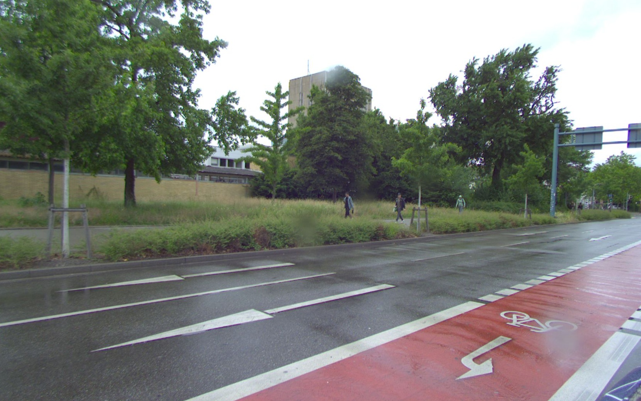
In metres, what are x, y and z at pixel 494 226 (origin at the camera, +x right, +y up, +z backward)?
(9.64, -1.38, -21.55)

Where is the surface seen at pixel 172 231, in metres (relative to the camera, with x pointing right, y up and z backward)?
(-3.78, -0.76, -9.64)

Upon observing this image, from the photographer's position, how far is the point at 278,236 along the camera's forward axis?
11480 mm

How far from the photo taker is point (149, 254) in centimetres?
899

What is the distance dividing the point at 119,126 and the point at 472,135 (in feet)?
134

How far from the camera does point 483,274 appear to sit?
8376 millimetres

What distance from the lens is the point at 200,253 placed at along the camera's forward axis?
968cm

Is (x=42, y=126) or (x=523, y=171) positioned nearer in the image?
(x=42, y=126)

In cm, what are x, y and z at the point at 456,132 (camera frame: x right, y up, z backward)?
(1540, 739, -4390)

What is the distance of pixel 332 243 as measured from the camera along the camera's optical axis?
12942 mm

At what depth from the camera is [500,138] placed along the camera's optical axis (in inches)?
1629

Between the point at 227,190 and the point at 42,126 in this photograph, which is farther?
the point at 227,190

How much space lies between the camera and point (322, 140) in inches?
1111

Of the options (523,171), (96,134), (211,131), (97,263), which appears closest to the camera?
(97,263)

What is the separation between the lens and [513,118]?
135 ft

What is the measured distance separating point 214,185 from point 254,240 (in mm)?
23624

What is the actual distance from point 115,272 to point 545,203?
52.1 meters

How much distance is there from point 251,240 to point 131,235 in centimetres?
327

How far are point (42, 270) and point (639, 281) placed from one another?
11563 mm

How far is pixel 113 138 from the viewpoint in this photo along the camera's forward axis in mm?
13229

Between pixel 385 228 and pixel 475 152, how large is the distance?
35750mm

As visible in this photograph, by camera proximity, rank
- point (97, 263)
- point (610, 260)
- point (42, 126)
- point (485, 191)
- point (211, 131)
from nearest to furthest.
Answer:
point (42, 126) → point (97, 263) → point (610, 260) → point (211, 131) → point (485, 191)

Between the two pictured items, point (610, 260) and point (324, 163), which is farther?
point (324, 163)
